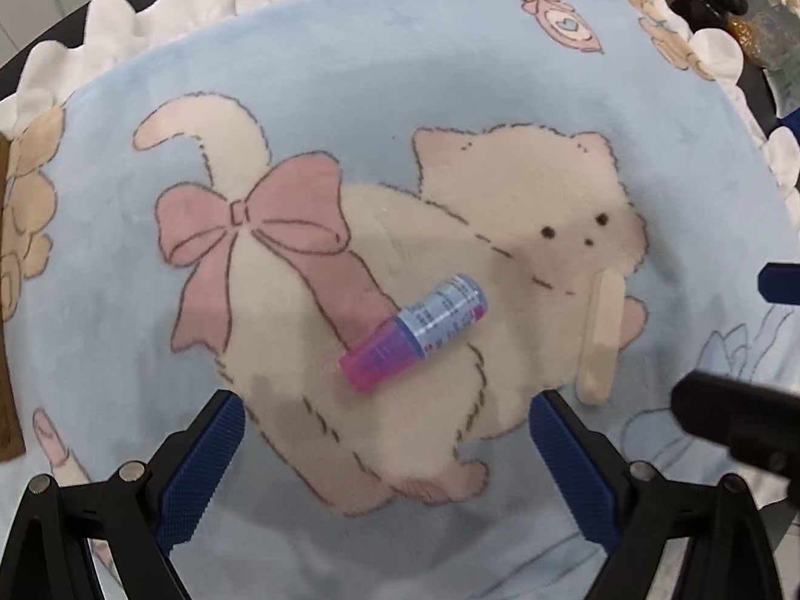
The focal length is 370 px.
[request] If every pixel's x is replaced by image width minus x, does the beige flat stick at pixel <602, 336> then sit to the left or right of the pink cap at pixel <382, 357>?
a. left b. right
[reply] a.
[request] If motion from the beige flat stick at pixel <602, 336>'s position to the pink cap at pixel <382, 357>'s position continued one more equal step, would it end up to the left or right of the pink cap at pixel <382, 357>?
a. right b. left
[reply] b.
